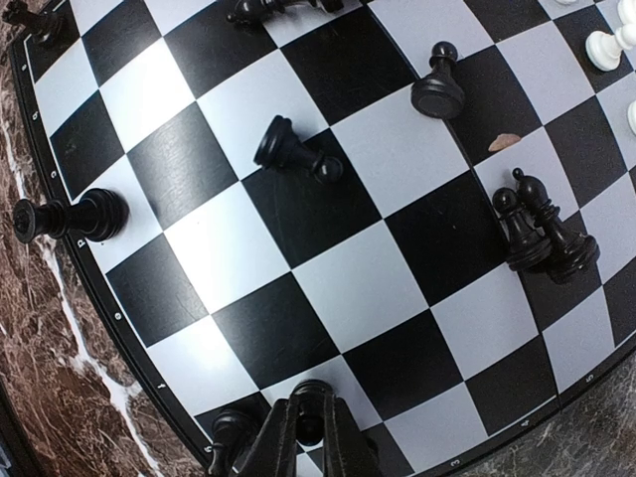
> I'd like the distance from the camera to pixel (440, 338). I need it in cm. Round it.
It's 10 centimetres away.
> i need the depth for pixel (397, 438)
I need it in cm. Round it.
Approximately 11 centimetres.
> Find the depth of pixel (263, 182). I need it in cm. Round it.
About 10 centimetres from the camera.
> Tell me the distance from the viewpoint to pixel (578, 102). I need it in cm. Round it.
9 centimetres from the camera.
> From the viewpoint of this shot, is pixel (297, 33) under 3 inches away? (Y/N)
N.
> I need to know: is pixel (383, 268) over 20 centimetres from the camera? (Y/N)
N.
